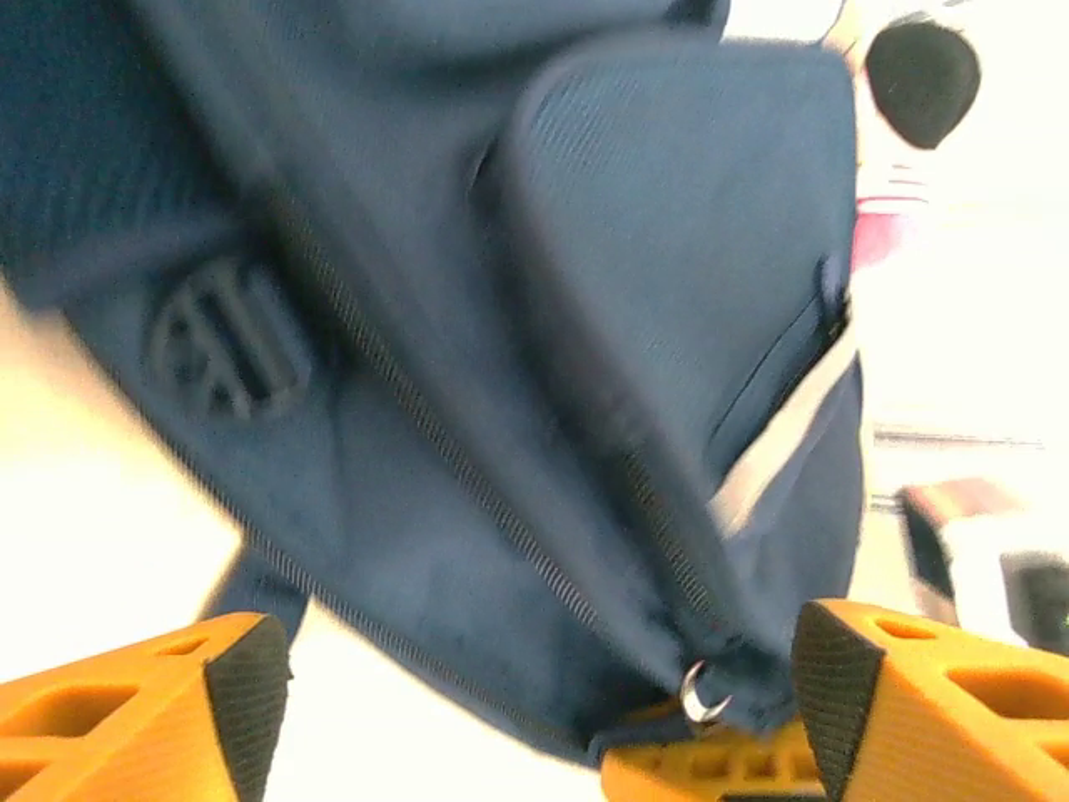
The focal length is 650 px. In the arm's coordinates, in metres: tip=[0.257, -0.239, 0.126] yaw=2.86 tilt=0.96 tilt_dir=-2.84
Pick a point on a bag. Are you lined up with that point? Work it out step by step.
Bag: at (503, 335)
Spot straight below the gripper: (254, 549)
Gap right in the picture ≈ 0.031 m
Gap up in the picture ≈ 0.048 m
Picture right, in the arm's axes = (cos(yaw), sin(yaw)) = (cos(2.86), sin(2.86)) = (-0.961, 0.278)
Picture up, in the arm's axes = (-sin(yaw), cos(yaw)) = (-0.278, -0.961)
Move = gap right × picture right + gap up × picture up = 0.031 × (-0.961, 0.278) + 0.048 × (-0.278, -0.961) = (-0.043, -0.038) m
Target = tip + move = (0.257, -0.239) + (-0.043, -0.038) = (0.214, -0.277) m
Length of the move = √((-0.043)² + (-0.038)²) = 0.057 m
Lined up (within 0.02 m)? 0.057 ≥ 0.02, so no
